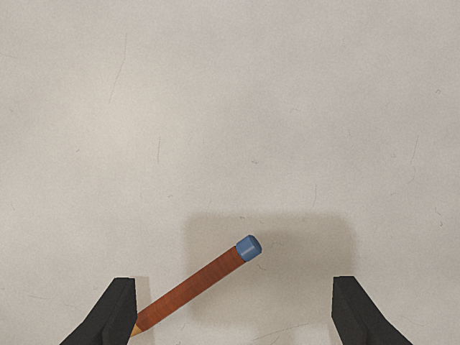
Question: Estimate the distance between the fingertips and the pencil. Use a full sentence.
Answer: The gap from the gripper tips to the pencil is around 0.021 metres.

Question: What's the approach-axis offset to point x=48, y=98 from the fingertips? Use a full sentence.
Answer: The forward distance from the fingertips along the tool axis to point x=48, y=98 is 0.019 metres.

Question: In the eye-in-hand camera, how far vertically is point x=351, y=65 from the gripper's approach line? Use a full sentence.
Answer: In the wrist view, the vertical jog that puts the tool tip in line with point x=351, y=65 is 0.091 metres up.

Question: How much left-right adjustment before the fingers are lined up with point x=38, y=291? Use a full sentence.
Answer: Centering the tool tip on point x=38, y=291 calls for a sideways translation of 0.090 metres to the left.

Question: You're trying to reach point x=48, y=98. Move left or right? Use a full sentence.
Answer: Point x=48, y=98 lies to the gripper's left.

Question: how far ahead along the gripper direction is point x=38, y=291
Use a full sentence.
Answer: Ignoring sideways offset, point x=38, y=291 is ahead of the fingertips along the gripper's axis by 0.022 metres.

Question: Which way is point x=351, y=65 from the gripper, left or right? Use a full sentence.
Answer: In the photo, point x=351, y=65 is found to the right of the gripper.

